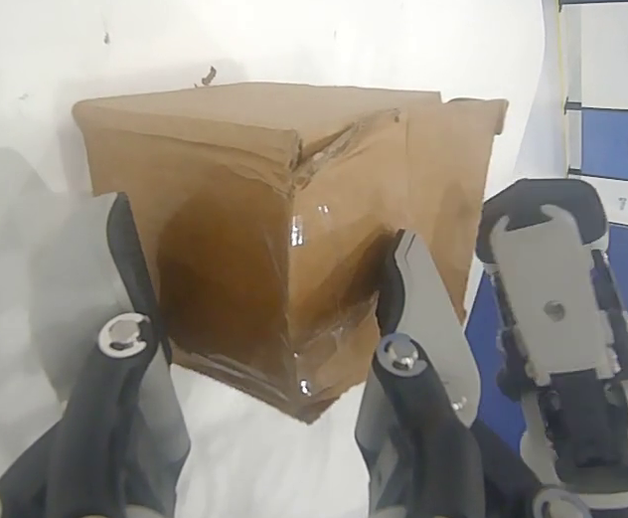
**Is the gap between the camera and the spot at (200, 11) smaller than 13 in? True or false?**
True.

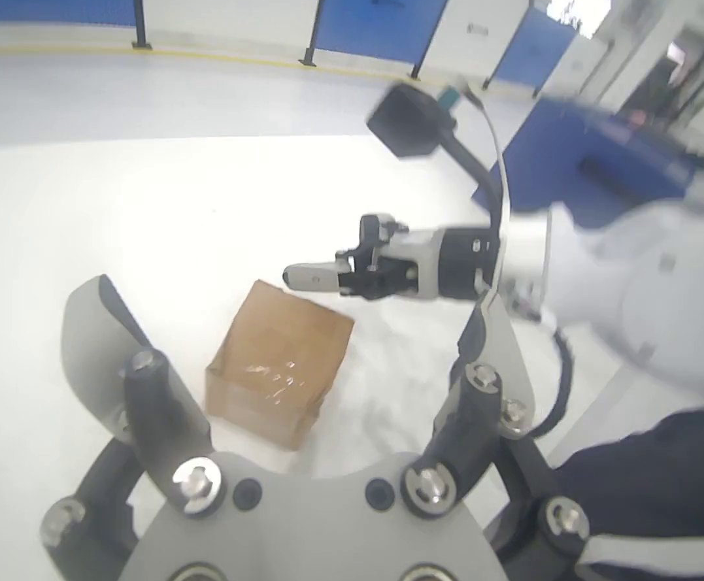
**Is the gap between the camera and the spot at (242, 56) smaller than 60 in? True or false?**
False.

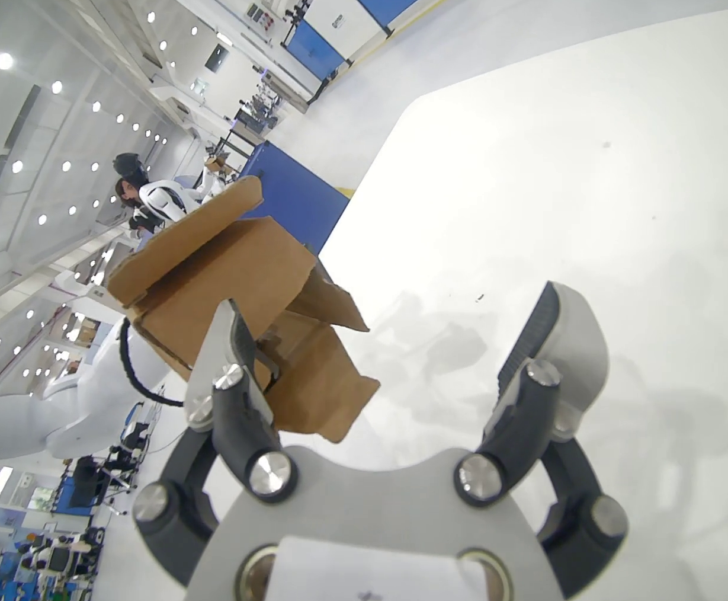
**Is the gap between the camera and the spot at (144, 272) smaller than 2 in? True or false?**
False.

